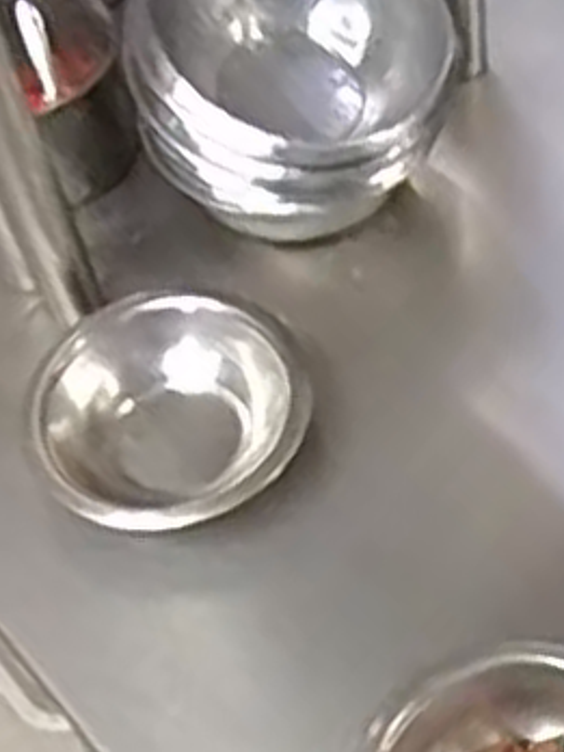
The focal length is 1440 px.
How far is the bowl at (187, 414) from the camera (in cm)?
77.9
